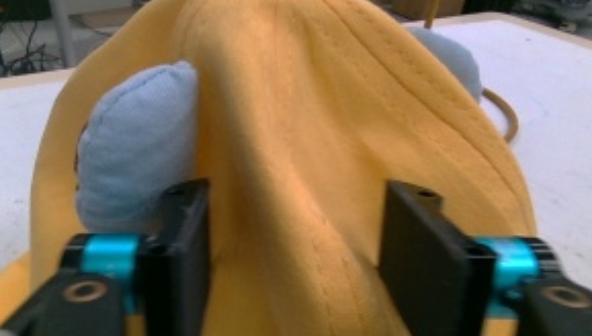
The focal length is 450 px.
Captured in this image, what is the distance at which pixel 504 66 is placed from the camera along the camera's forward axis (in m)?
0.458

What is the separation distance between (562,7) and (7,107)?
3774 millimetres

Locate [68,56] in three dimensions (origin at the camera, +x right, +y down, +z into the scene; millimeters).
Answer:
(-852, -419, 1613)

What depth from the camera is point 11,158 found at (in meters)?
0.245

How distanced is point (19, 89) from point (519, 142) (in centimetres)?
36.5

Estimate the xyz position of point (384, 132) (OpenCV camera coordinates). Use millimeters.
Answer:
(20, -8, 107)

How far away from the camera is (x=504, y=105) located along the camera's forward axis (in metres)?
0.369

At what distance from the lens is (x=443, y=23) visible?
0.573 meters

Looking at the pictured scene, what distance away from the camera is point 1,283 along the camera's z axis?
0.546ft

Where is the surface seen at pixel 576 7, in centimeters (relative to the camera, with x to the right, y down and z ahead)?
(191.5, -109.9, 330.5)

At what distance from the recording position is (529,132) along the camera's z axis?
1.129 feet

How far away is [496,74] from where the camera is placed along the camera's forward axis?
438 millimetres

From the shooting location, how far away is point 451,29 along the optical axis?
551mm

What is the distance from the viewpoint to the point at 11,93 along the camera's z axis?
1.027 ft

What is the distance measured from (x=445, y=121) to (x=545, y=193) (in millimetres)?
207

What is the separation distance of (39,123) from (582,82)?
46.5 cm
